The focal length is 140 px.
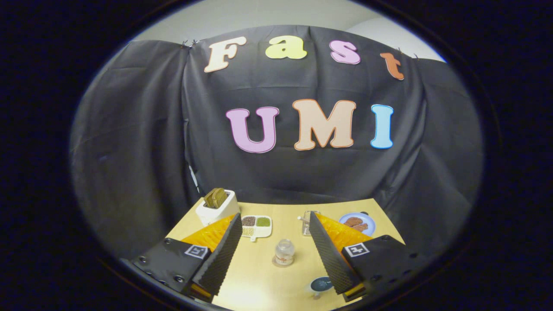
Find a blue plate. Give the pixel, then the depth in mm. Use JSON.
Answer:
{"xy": [358, 223], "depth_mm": 533}

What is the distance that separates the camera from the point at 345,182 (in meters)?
0.804

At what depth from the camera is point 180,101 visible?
0.670 m

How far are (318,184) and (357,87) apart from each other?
699mm

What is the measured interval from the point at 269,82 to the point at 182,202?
1.018 meters

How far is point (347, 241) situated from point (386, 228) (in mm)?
690

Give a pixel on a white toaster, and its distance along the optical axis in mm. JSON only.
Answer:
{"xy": [217, 215], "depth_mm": 461}

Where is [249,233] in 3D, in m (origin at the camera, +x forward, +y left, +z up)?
(0.527, 0.132, -0.359)

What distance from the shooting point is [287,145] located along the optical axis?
2.465 feet

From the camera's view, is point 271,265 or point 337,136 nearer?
point 271,265

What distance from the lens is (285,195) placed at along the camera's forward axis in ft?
2.896

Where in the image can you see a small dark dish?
[321, 284]

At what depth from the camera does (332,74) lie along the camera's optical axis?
0.577m

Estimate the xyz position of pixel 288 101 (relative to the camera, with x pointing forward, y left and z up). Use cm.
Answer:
(65.7, -4.2, 34.4)

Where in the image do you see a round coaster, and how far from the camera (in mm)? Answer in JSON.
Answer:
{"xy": [280, 264], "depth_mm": 370}

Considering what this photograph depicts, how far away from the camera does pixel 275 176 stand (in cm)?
83.3

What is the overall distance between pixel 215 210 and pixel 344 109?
2.684 feet

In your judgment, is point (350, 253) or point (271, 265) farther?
point (271, 265)

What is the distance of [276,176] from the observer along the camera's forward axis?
833 mm

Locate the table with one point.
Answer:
[259,285]

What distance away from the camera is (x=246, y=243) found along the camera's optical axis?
19.04 inches

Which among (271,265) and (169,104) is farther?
(169,104)
